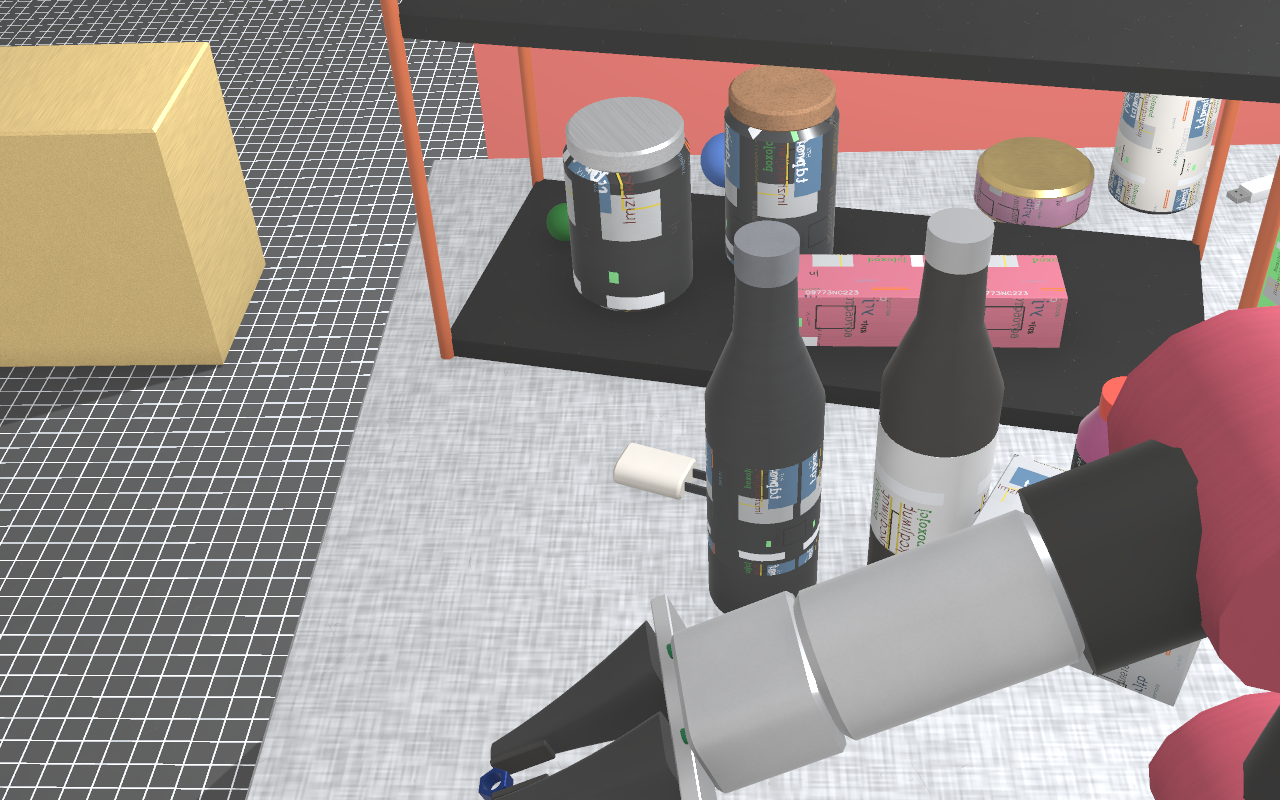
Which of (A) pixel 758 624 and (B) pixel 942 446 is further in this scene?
(B) pixel 942 446

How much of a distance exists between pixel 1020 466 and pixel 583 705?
0.38 m

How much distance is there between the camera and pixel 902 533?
751mm

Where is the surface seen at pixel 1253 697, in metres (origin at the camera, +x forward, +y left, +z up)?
(0.544, -0.232, -0.112)

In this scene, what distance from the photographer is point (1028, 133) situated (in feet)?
4.83

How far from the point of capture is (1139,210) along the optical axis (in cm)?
107.1

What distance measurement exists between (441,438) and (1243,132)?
966 millimetres

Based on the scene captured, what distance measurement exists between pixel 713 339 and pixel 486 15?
0.26 m

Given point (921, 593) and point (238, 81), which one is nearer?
point (921, 593)

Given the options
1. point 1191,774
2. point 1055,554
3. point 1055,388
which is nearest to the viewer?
point 1055,554

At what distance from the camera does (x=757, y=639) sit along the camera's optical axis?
0.44m

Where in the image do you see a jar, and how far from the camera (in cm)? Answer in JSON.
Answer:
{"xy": [782, 154], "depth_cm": 93.2}

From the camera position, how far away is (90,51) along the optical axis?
2019mm

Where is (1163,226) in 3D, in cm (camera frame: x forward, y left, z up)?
(105.9, -38.5, 12.8)

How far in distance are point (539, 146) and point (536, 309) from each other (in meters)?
0.17

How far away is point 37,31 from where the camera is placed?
2.98m

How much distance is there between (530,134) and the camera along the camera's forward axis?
1094 millimetres

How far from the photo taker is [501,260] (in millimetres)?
1039
